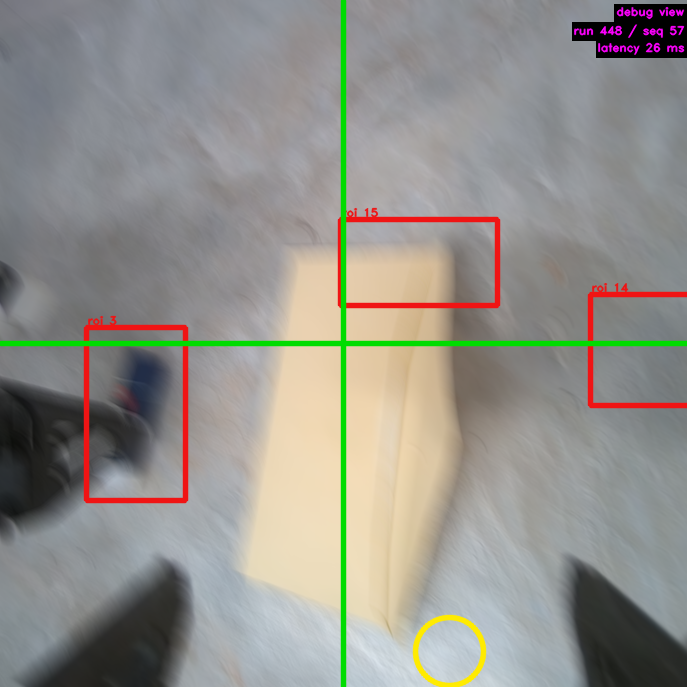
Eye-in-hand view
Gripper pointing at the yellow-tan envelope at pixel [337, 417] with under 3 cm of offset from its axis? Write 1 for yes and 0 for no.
0
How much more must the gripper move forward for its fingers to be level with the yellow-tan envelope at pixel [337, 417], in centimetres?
15.7 cm
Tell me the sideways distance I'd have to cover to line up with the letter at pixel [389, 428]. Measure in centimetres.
1.3 cm right
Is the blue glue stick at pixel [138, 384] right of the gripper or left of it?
Left
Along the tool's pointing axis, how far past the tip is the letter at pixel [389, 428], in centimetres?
14.2 cm
